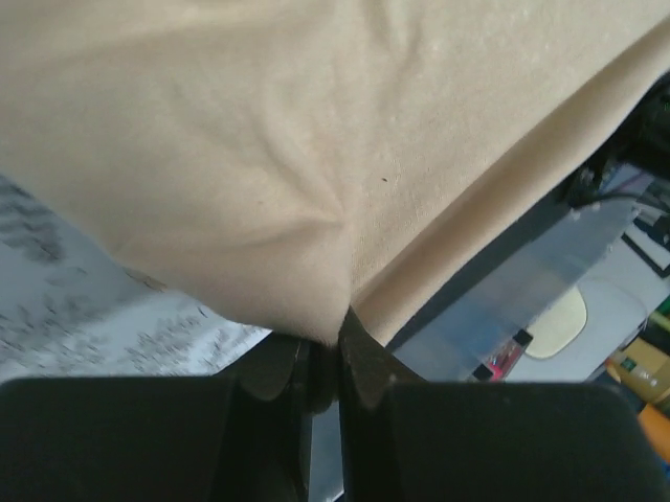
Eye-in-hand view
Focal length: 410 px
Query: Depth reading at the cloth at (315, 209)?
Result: Roughly 5.2 inches.
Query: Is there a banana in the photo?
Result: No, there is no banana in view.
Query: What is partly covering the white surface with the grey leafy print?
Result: A piece of beige fabric is over part of the printed surface.
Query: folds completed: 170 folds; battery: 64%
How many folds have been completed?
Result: 170 folds
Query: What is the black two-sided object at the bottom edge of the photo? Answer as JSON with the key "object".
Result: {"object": "gripper"}
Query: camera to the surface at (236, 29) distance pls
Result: Roughly 4.0 inches.
